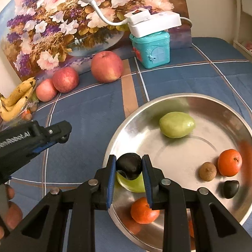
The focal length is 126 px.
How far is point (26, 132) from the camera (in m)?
0.071
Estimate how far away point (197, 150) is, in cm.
16.5
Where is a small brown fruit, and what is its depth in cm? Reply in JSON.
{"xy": [207, 171], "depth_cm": 12.9}
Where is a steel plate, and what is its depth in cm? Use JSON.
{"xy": [206, 100], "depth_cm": 16.7}
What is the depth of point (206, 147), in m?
0.162
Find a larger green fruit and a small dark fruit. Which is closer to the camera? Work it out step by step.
Larger green fruit: at (177, 124), depth: about 16.0 cm
Small dark fruit: at (128, 166), depth: about 11.1 cm
Compare the depths: 11.1 < 16.0
Closer to the camera: small dark fruit
